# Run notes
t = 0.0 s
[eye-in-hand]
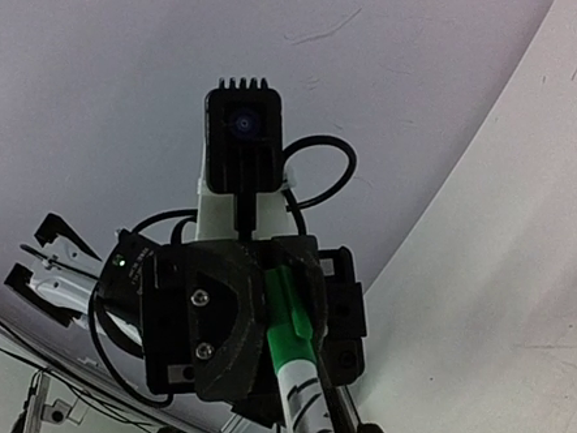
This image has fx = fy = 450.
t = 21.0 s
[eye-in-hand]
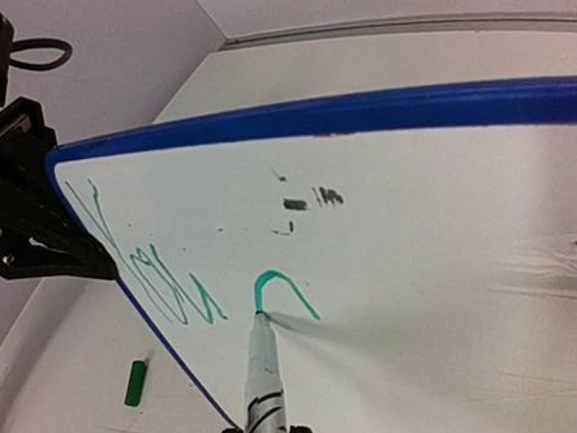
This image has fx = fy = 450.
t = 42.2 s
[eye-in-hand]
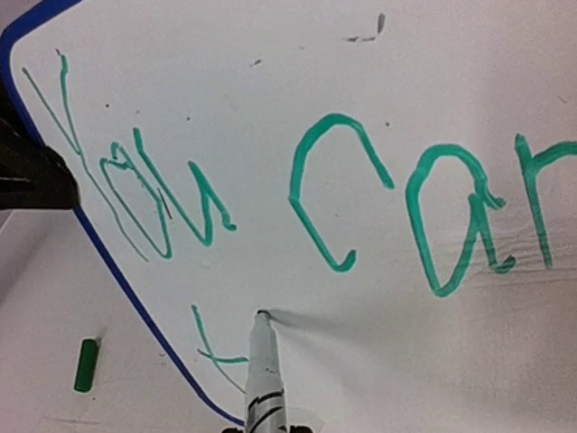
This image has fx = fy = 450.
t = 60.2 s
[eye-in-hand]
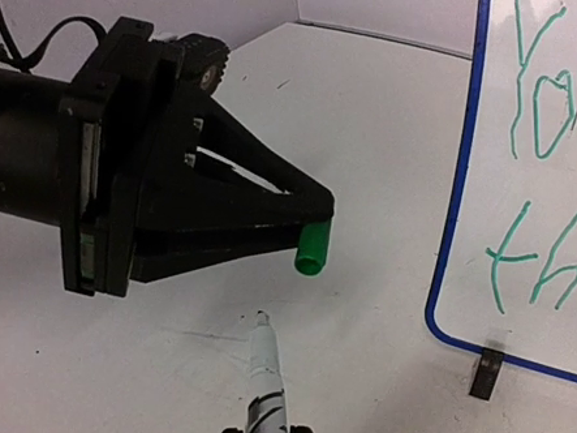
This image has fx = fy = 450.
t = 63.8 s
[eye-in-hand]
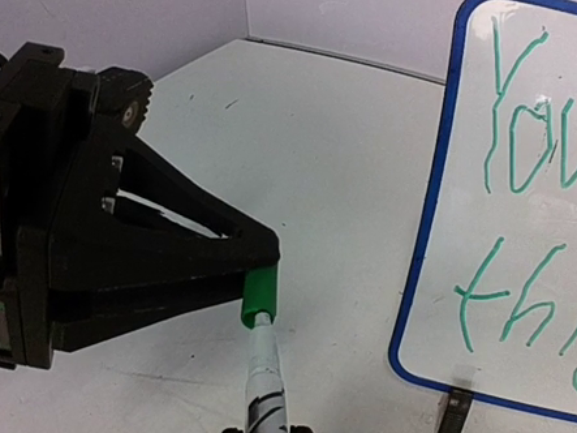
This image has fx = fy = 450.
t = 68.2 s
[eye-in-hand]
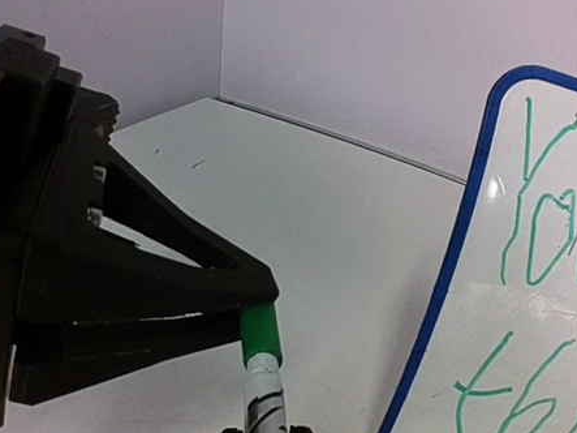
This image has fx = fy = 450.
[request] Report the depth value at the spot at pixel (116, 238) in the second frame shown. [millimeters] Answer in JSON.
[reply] {"estimate_mm": 170}
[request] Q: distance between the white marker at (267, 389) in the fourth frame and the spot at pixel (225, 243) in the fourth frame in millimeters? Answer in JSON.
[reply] {"estimate_mm": 80}
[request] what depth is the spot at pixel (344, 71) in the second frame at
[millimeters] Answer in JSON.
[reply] {"estimate_mm": 481}
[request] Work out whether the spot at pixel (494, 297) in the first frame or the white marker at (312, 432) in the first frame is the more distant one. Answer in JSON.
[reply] {"estimate": "spot at pixel (494, 297) in the first frame"}
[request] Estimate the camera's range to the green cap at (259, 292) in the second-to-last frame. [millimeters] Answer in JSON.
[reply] {"estimate_mm": 148}
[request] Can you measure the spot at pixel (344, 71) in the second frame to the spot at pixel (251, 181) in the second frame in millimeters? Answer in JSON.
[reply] {"estimate_mm": 418}
